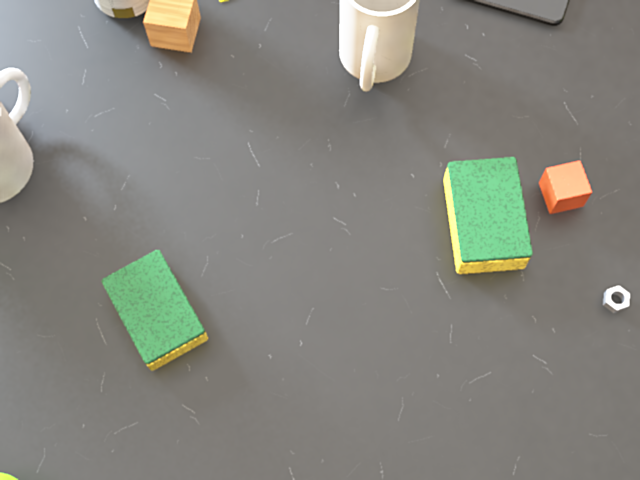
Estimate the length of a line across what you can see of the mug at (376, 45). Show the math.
Real size ≈ 6.6 cm
Opposite edges: (340, 45), (412, 45)
Apparent size = 412 - 340 = 72 px
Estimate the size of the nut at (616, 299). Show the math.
Real size ≈ 2.1 cm
Opposite edges: (606, 292), (626, 307)
Apparent size = sqrt((626 - 606)^2 + (307 - 292)^2) = 25 px
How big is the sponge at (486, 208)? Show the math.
Real size ≈ 9.8 cm
Opposite edges: (480, 160), (495, 270)
Apparent size = sqrt((495 - 480)^2 + (270 - 160)^2) = 111 px
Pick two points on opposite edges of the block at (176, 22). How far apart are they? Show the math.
Real size ≈ 5.2 cm
Opposite edges: (145, 18), (197, 26)
Apparent size = sqrt((197 - 145)^2 + (26 - 18)^2) = 53 px
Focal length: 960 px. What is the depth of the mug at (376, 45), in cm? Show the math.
Depth = focal length * real size / apparent size = 960 * 6.6 / 72 = 88.0 cm
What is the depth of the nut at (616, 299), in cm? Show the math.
Depth = focal length * real size / apparent size = 960 * 2.1 / 25 = 80.6 cm
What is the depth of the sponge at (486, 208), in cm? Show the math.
Depth = focal length * real size / apparent size = 960 * 9.8 / 111 = 84.8 cm
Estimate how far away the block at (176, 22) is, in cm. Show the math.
Depth = focal length * real size / apparent size = 960 * 5.2 / 53 = 94.2 cm
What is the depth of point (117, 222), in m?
0.87
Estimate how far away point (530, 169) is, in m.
0.89
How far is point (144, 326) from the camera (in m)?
0.81
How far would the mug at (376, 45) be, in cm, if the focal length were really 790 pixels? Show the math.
Depth = focal length * real size / apparent size = 790 * 6.6 / 72 = 72.4 cm
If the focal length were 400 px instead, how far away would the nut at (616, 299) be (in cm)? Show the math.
Depth = focal length * real size / apparent size = 400 * 2.1 / 25 = 33.6 cm
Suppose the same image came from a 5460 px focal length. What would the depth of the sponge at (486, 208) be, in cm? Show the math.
Depth = focal length * real size / apparent size = 5460 * 9.8 / 111 = 482.1 cm
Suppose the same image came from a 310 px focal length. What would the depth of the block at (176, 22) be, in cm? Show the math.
Depth = focal length * real size / apparent size = 310 * 5.2 / 53 = 30.4 cm
